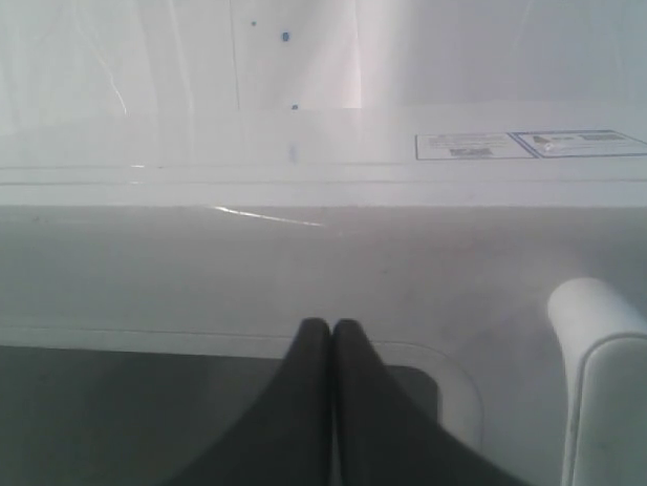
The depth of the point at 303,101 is 0.589 meters.
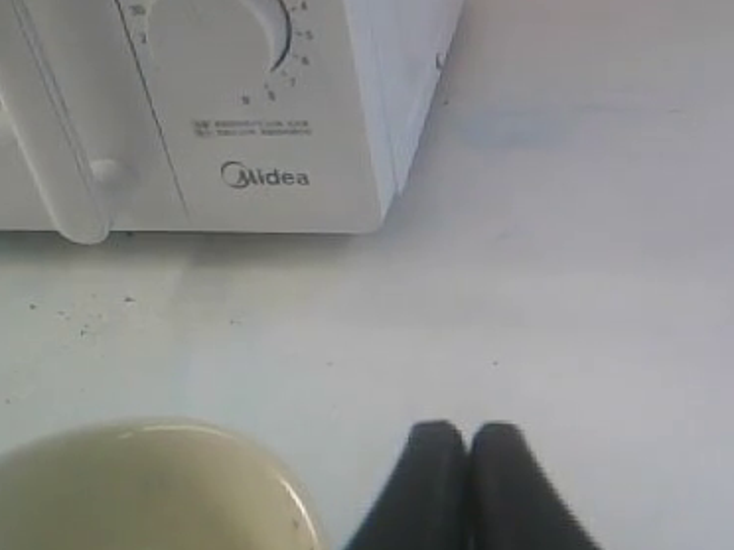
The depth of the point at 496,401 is 0.348 meters.
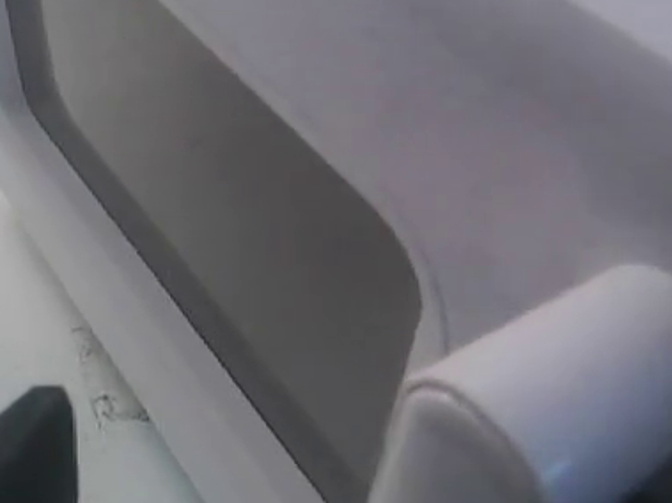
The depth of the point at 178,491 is 0.314 meters.
